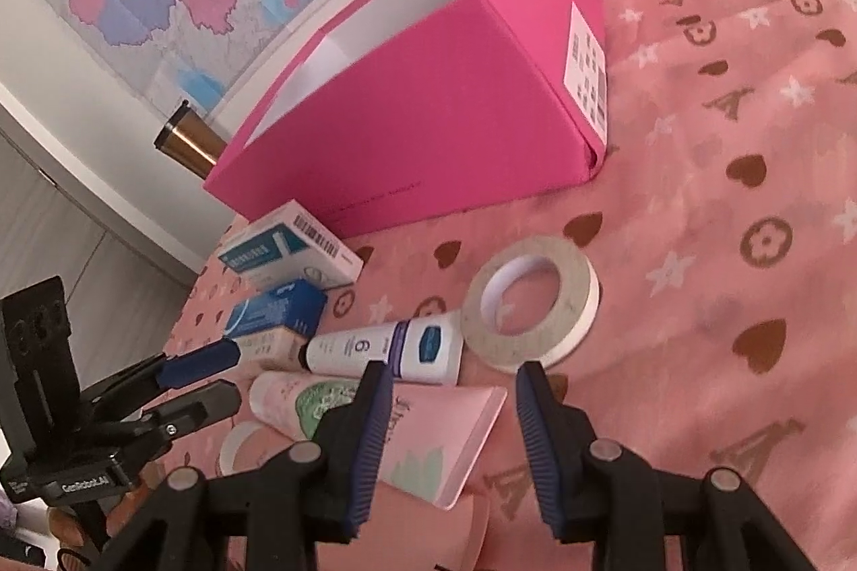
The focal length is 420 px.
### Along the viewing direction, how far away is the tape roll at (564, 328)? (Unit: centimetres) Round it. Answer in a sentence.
From the viewpoint of this photo, the tape roll at (564, 328) is 14 centimetres away.

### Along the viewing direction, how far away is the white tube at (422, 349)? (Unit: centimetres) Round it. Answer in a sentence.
From the viewpoint of this photo, the white tube at (422, 349) is 18 centimetres away.

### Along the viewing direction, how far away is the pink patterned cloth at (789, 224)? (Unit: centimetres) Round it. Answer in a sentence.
From the viewpoint of this photo, the pink patterned cloth at (789, 224) is 11 centimetres away.

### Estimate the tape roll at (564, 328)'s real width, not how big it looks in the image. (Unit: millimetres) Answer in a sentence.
Edge to edge, the tape roll at (564, 328) spans 57 millimetres.

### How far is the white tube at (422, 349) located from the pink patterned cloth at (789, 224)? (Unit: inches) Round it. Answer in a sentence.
The Euclidean distance from the white tube at (422, 349) to the pink patterned cloth at (789, 224) measures 6 inches.

